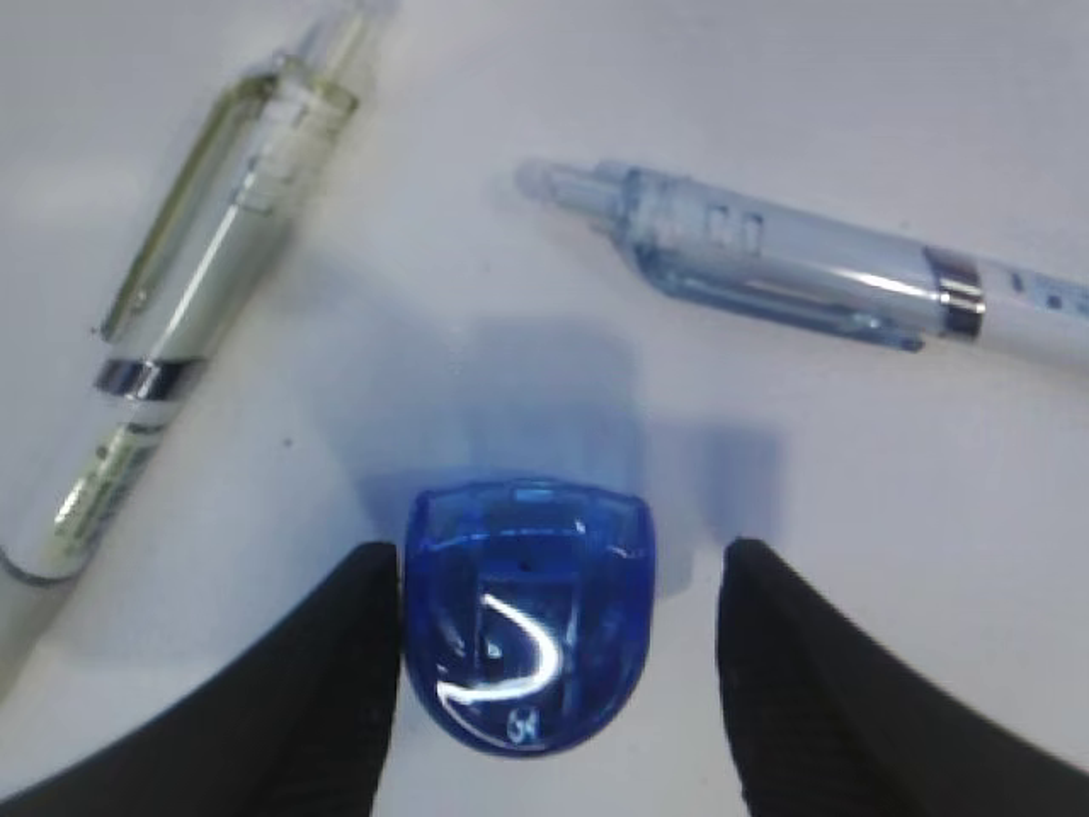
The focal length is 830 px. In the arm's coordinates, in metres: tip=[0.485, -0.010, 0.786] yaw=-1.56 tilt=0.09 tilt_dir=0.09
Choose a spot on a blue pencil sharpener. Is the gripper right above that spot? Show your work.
Blue pencil sharpener: at (526, 610)
Going straight down, the gripper lands at: (561, 601)
Gap right in the picture ≈ -0.005 m
Gap up in the picture ≈ -0.001 m
Picture right, in the arm's axes = (cos(yaw), sin(yaw)) = (cos(-1.56), sin(-1.56)) = (0.011, -1.000)
Picture up, in the arm's axes = (-sin(yaw), cos(yaw)) = (1.000, 0.011)
Move = gap right * picture right + gap up * picture up = -0.005 * (0.011, -1.000) + (-0.001) * (1.000, 0.011) = (-0.001, 0.005) m
New position = tip + move = (0.485, -0.010) + (-0.001, 0.005) = (0.484, -0.005) m
Distance to move = sqrt((-0.001)^2 + 0.005^2) = 0.005 m
Lined up (within 0.02 m)? 0.005 < 0.02, so yes
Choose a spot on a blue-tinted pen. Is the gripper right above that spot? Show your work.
Blue-tinted pen: at (802, 281)
Going straight down, the gripper lands at: (561, 601)
Gap right in the picture ≈ 0.032 m
Gap up in the picture ≈ 0.045 m
Picture right, in the arm's axes = (cos(yaw), sin(yaw)) = (cos(-1.56), sin(-1.56)) = (0.011, -1.000)
Picture up, in the arm's axes = (-sin(yaw), cos(yaw)) = (1.000, 0.011)
Move = gap right * picture right + gap up * picture up = 0.032 * (0.011, -1.000) + 0.045 * (1.000, 0.011) = (0.045, -0.032) m
New position = tip + move = (0.485, -0.010) + (0.045, -0.032) = (0.530, -0.042) m
Distance to move = sqrt(0.045^2 + (-0.032)^2) = 0.055 m
Lined up (within 0.02 m)? 0.055 >= 0.02, so no
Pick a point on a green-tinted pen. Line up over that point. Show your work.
Green-tinted pen: at (186, 291)
Going straight down, the gripper lands at: (561, 601)
Gap right in the picture ≈ -0.051 m
Gap up in the picture ≈ 0.043 m
Picture right, in the arm's axes = (cos(yaw), sin(yaw)) = (cos(-1.56), sin(-1.56)) = (0.011, -1.000)
Picture up, in the arm's axes = (-sin(yaw), cos(yaw)) = (1.000, 0.011)
Move = gap right * picture right + gap up * picture up = -0.051 * (0.011, -1.000) + 0.043 * (1.000, 0.011) = (0.042, 0.051) m
New position = tip + move = (0.485, -0.010) + (0.042, 0.051) = (0.527, 0.041) m
Distance to move = sqrt(0.042^2 + 0.051^2) = 0.066 m
Lined up to begin with (within 0.02 m)? 0.066 >= 0.02, so no
